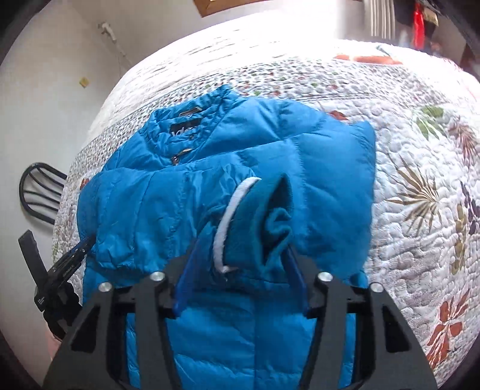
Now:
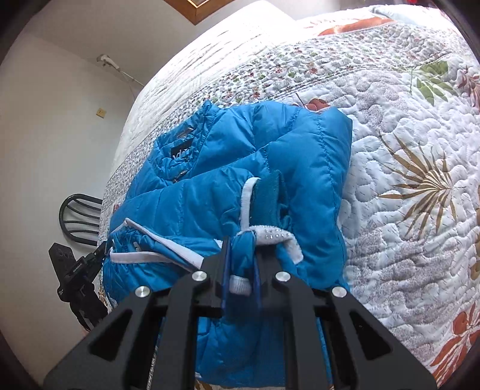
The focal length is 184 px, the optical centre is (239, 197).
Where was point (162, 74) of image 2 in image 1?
[160, 55]
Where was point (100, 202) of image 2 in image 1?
[63, 175]
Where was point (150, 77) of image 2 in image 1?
[141, 57]
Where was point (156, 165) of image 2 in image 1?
[150, 139]
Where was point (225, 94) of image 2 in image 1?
[242, 84]
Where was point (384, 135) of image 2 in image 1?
[391, 153]
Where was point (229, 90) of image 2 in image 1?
[247, 82]
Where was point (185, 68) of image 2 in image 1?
[190, 53]
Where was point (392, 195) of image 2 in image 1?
[396, 201]
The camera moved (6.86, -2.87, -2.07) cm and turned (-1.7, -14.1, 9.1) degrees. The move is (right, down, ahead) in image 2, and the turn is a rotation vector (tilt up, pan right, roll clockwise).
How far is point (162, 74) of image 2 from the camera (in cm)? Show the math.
In image 1: (160, 55)
Lens distortion: too large to triangulate
Depth ≈ 73.6 cm
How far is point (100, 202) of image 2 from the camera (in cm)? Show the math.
In image 1: (63, 175)
Lens distortion: too large to triangulate
Depth ≈ 106.6 cm
